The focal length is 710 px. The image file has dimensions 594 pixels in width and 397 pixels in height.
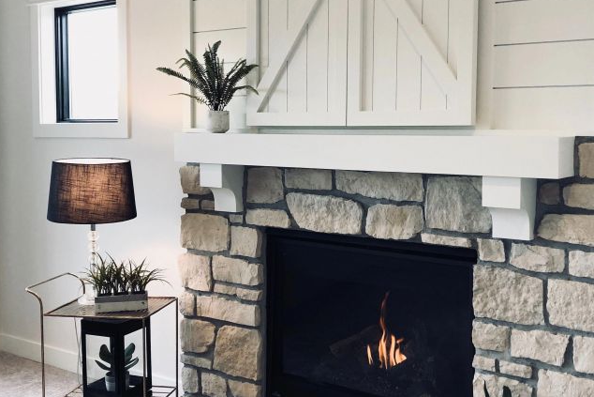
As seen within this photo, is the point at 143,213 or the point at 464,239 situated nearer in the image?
the point at 464,239

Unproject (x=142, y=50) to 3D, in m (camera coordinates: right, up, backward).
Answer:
(-0.78, 0.75, -3.64)

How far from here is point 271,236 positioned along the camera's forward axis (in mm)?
3114

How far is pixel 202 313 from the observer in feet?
10.7

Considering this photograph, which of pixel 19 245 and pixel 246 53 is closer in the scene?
pixel 246 53

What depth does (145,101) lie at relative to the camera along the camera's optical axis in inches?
144

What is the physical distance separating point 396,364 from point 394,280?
1.13 feet

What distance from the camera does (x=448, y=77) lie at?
250cm

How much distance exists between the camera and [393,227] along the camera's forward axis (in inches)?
106

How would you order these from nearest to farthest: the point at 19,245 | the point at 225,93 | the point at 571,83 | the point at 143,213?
the point at 571,83 → the point at 225,93 → the point at 143,213 → the point at 19,245

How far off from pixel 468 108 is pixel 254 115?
952mm

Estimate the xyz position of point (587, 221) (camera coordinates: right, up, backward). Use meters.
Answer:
(0.94, -0.08, -2.28)

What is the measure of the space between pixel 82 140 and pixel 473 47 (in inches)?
93.9

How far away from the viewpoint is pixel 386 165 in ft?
8.20

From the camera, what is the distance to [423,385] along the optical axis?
9.15 ft

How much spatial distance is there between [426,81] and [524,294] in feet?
2.71

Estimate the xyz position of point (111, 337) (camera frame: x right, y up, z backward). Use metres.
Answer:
(-0.82, -0.62, -3.20)

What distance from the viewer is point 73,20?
413 cm

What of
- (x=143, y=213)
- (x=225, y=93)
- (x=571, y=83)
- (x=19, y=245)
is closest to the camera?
(x=571, y=83)

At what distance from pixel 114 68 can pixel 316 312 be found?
1867 millimetres

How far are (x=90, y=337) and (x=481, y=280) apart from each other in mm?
2325

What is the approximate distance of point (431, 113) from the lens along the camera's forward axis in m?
2.55

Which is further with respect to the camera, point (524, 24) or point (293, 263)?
point (293, 263)
